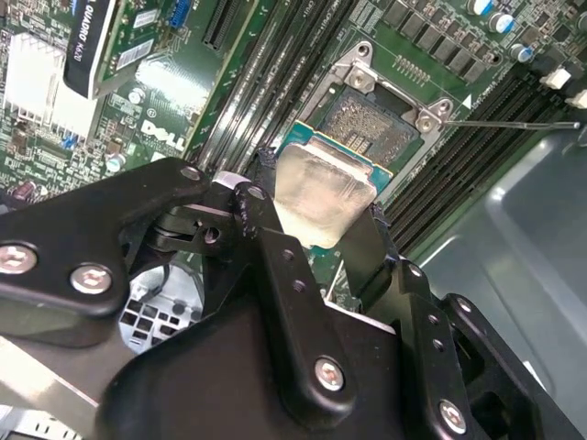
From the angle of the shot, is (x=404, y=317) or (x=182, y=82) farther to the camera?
(x=182, y=82)

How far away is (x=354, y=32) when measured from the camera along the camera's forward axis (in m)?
0.179

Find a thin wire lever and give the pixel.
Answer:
(515,124)

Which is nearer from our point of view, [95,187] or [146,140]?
[95,187]

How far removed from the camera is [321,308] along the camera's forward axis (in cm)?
7.6

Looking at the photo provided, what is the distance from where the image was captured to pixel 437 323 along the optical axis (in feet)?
0.310

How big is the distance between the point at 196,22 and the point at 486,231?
7.91 inches

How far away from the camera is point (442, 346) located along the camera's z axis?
0.282 feet

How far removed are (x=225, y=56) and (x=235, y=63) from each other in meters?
0.023

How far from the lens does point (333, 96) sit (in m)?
0.196

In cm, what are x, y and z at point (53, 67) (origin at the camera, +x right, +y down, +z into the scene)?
(-12.1, -7.7, 18.3)

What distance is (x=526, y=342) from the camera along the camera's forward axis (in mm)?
170

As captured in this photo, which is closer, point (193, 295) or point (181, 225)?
point (181, 225)

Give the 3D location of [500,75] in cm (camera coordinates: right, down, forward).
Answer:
(11.0, -7.5, 19.0)

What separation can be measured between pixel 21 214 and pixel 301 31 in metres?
0.155

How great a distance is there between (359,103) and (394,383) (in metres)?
0.155

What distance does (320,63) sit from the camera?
0.614 ft

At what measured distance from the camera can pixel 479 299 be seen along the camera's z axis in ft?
0.670
